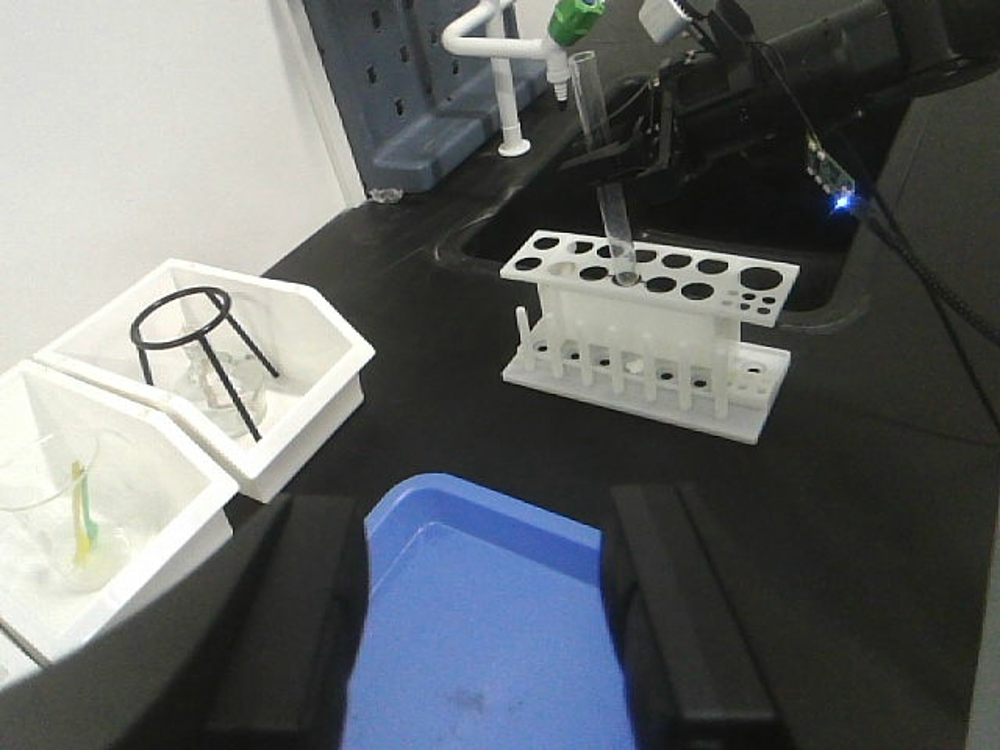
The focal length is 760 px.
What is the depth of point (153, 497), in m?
0.59
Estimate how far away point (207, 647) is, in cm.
8.4
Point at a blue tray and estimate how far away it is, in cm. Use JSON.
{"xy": [488, 652], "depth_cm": 47.8}
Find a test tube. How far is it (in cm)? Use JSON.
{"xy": [588, 89], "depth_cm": 48.9}
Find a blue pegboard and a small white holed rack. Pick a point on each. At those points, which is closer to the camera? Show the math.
Blue pegboard: at (414, 102), depth ≈ 102.5 cm
Small white holed rack: at (653, 350), depth ≈ 57.9 cm
Compare the depths: 57.9 < 102.5
Closer: small white holed rack
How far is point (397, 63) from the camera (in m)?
0.98
